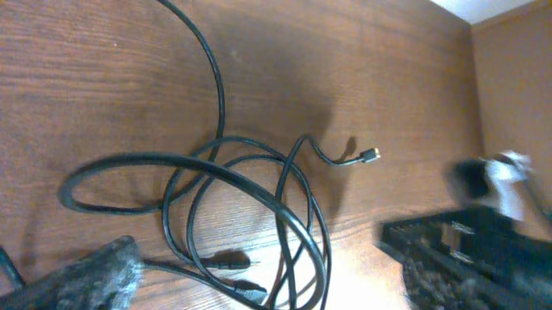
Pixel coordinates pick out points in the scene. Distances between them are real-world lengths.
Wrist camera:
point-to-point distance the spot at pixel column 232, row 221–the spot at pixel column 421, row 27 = 54.6 centimetres
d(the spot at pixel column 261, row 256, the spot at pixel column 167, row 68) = 20.6 centimetres
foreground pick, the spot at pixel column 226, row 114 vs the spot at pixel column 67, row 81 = The spot at pixel column 67, row 81
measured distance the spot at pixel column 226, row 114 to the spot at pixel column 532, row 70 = 75.4 centimetres
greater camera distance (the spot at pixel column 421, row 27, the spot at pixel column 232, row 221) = The spot at pixel column 421, row 27
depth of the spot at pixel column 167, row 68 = 25.3 centimetres
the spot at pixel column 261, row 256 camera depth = 29.2 centimetres
